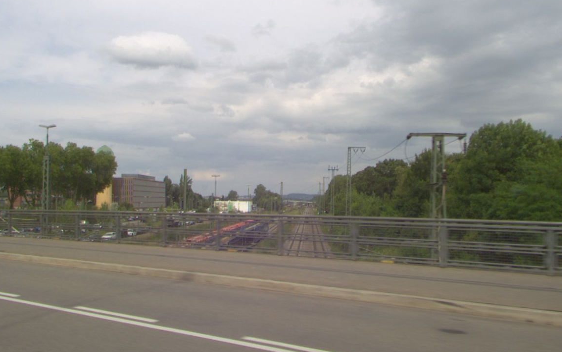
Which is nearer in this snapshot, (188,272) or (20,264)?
(188,272)

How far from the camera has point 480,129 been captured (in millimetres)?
59172

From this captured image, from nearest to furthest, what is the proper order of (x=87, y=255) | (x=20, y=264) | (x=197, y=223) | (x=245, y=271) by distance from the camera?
(x=245, y=271), (x=20, y=264), (x=87, y=255), (x=197, y=223)

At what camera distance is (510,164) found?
5417cm

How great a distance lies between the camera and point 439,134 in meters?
22.6

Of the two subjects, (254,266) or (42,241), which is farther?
(42,241)

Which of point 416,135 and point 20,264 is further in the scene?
point 416,135

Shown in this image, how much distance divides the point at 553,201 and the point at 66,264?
42.0 metres

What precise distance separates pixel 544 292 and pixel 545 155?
176ft

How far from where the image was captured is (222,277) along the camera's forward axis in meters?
9.29

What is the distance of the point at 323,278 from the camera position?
9.36 m

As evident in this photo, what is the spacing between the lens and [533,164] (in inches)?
1820

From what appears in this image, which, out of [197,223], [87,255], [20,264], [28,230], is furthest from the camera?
[28,230]

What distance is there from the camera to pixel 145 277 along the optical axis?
998cm

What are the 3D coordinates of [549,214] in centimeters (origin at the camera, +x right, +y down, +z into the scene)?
(2221, 306, 4126)

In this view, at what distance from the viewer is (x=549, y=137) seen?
5562 cm

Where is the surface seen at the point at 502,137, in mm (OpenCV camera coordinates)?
(25220, -4196, 56656)

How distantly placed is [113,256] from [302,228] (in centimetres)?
495

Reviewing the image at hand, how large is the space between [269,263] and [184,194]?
64.1 m

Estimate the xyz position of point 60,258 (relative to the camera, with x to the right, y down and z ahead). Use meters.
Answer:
(-5.55, 1.98, 11.72)

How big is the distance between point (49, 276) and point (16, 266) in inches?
83.2

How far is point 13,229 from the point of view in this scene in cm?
1835

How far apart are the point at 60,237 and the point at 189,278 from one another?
9.49 metres
